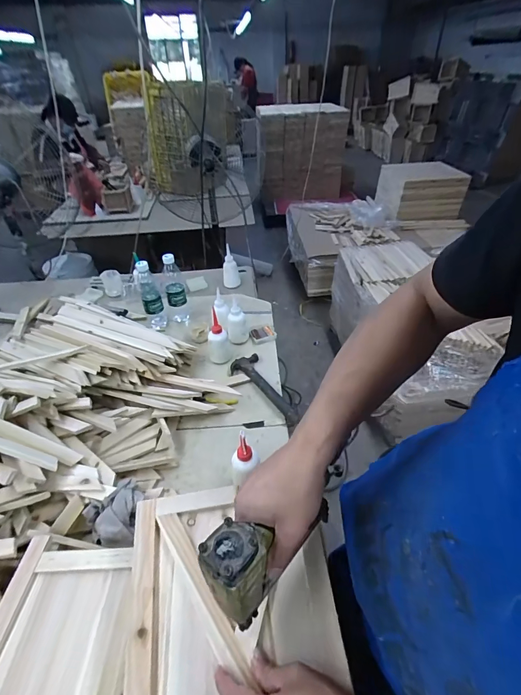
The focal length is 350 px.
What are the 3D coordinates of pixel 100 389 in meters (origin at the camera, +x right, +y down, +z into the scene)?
(-0.383, 0.100, 0.831)

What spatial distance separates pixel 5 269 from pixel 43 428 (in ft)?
4.705

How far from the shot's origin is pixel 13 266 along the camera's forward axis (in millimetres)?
1744

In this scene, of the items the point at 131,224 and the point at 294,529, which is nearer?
the point at 294,529

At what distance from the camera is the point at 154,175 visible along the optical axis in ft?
7.636

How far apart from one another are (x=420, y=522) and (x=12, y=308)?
1.512m

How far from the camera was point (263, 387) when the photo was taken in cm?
89.7

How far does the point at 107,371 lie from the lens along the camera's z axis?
81.0 centimetres

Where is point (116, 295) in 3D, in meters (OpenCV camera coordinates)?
(-0.537, -0.192, 1.295)

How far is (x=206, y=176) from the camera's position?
5.294ft

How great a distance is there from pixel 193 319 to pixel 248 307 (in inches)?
7.60

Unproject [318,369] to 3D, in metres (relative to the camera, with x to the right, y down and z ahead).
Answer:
(0.315, 0.120, 1.895)

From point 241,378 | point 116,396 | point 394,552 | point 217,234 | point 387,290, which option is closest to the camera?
point 394,552

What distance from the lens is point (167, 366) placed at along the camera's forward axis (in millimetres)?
884

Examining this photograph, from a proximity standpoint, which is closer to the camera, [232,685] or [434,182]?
[232,685]

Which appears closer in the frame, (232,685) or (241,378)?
(232,685)

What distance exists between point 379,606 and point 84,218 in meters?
2.214

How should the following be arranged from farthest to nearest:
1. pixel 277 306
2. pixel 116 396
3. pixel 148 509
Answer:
pixel 277 306 > pixel 116 396 > pixel 148 509

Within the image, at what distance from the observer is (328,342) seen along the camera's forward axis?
6.883 feet

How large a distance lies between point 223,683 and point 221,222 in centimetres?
174.8

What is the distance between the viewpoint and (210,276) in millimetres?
1390

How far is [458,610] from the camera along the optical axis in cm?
25.0

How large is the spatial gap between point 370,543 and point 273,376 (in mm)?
610
